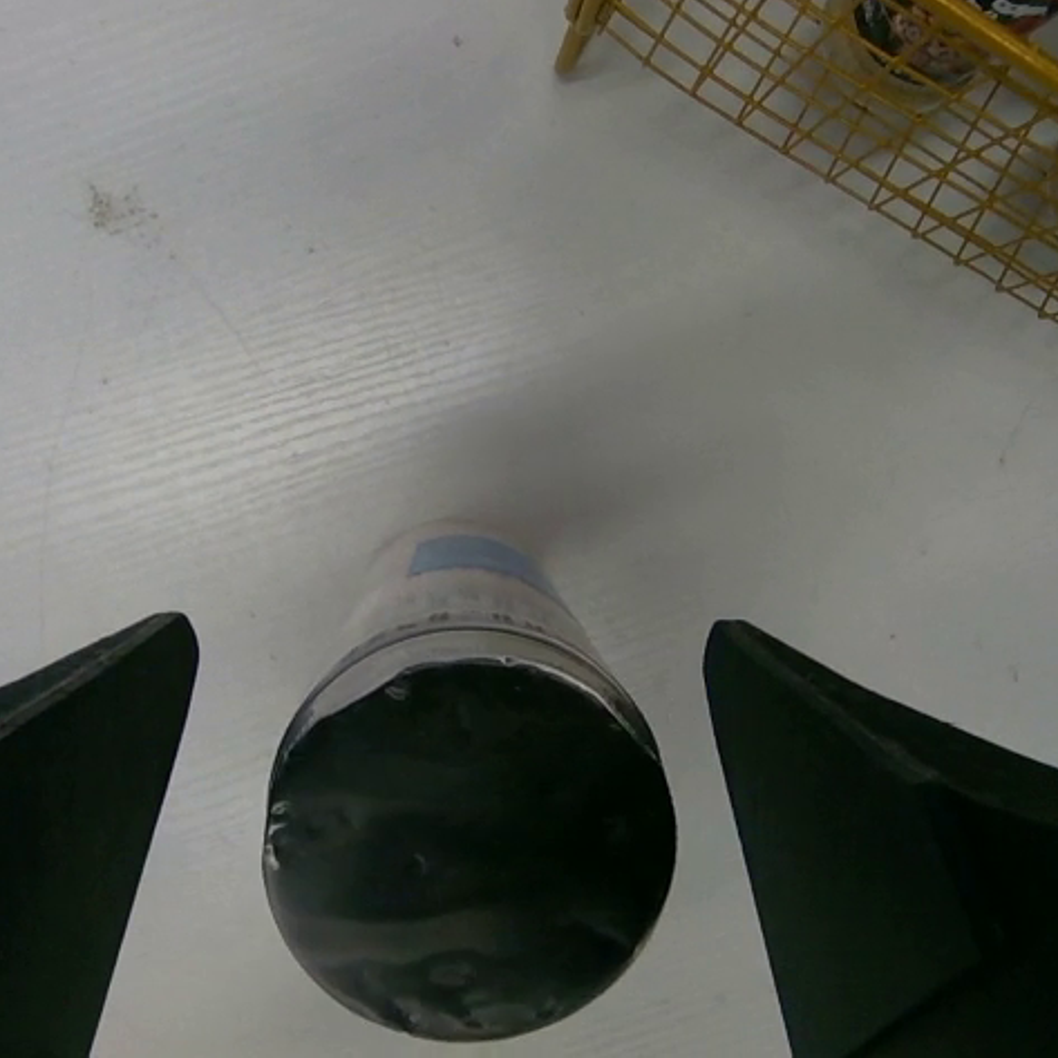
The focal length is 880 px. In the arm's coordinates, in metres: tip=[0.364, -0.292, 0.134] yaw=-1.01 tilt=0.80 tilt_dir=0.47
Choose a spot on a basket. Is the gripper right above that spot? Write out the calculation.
Basket: pixel (817, 101)
Going straight down, the gripper lands at: (451, 635)
Gap right in the picture ≈ 0.104 m
Gap up in the picture ≈ 0.127 m
Picture right, in the arm's axes = (cos(yaw), sin(yaw)) = (cos(-1.01), sin(-1.01)) = (0.532, -0.847)
Picture up, in the arm's axes = (-sin(yaw), cos(yaw)) = (0.847, 0.532)
Move = gap right · picture right + gap up · picture up = 0.104 · (0.532, -0.847) + 0.127 · (0.847, 0.532) = (0.163, -0.021) m
Goal = tip + move = (0.364, -0.292) + (0.163, -0.021) = (0.527, -0.313) m
Distance to move = √(0.163² + (-0.021)²) = 0.164 m
Lined up (within 0.02 m)? 0.164 ≥ 0.02, so no
